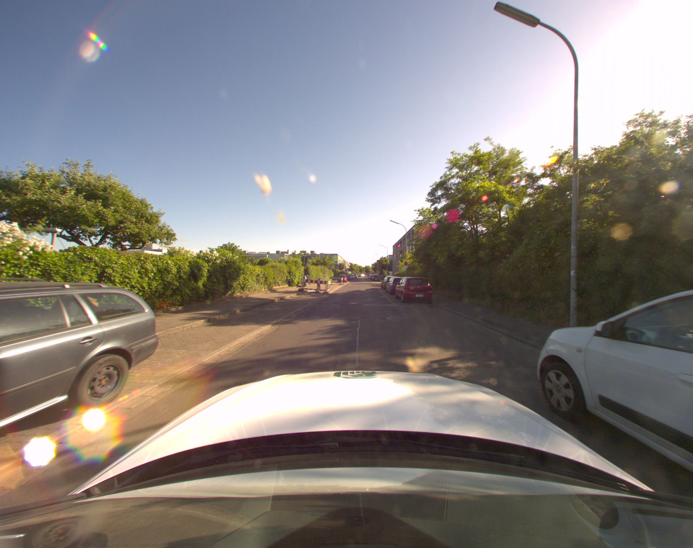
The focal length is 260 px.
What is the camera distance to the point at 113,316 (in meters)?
3.35

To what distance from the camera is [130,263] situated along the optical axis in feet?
24.4

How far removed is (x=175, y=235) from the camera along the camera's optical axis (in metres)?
11.2

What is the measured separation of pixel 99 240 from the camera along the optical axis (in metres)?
9.45

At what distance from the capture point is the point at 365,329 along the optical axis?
7183 millimetres

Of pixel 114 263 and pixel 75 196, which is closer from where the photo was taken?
pixel 114 263

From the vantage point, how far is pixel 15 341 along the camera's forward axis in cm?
241

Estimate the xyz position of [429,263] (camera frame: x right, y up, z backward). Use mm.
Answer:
(7191, 829, -23821)

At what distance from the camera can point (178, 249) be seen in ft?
123

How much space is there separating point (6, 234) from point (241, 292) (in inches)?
405

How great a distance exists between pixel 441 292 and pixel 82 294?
18.5 m

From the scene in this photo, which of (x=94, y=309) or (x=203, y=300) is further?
(x=203, y=300)

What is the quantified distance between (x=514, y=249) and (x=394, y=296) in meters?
8.52

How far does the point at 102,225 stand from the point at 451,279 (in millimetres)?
17898

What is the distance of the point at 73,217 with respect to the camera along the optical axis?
26.1 ft

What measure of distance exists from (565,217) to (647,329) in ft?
30.9

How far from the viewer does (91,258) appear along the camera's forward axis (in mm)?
6255

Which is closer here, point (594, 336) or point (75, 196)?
point (594, 336)

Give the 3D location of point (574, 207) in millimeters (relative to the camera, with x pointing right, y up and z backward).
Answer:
(6291, 1797, -7299)

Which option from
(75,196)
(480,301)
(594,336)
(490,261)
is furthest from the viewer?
(490,261)

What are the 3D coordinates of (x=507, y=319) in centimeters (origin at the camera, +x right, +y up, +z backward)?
(544, -162, -906)

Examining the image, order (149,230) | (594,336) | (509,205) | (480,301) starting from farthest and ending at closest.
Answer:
(509,205), (480,301), (149,230), (594,336)

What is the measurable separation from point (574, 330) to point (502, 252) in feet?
43.8
